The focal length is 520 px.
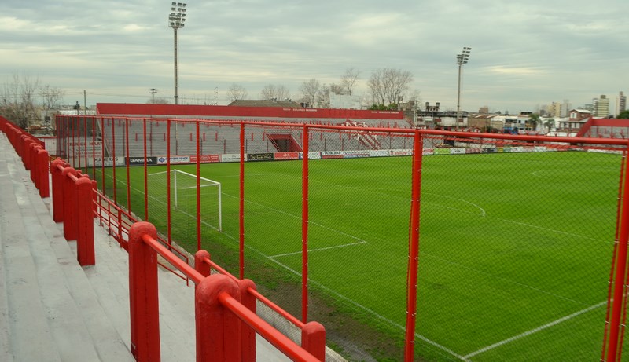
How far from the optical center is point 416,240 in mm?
6746

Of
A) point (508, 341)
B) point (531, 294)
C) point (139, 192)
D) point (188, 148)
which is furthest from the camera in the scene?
point (188, 148)

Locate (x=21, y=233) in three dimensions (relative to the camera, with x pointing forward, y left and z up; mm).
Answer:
(6703, 3762, -677)

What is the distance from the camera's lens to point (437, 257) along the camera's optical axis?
14.8m

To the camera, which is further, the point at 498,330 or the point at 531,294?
the point at 531,294

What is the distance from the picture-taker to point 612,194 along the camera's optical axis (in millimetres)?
26484

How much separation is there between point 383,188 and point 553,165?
13.7 metres

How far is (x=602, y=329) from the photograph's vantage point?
33.1ft

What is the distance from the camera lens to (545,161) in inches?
473

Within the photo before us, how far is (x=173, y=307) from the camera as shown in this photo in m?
6.75

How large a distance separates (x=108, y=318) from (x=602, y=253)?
51.0ft

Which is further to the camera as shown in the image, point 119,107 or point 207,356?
point 119,107

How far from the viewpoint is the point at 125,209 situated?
2191cm

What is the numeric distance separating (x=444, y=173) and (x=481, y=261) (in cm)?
1870

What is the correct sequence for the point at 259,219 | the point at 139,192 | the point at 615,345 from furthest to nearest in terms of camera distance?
the point at 139,192
the point at 259,219
the point at 615,345

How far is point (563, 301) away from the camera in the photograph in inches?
452

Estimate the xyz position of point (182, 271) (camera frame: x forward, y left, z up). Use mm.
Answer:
(2926, 738, -507)

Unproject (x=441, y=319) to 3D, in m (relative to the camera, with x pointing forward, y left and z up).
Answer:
(10.44, -2.54, -2.78)

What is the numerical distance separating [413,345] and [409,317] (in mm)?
357

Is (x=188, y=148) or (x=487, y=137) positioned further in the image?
(x=188, y=148)

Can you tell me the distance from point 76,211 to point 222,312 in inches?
185

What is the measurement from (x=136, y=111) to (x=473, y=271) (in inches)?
1789

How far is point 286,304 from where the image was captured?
37.2ft
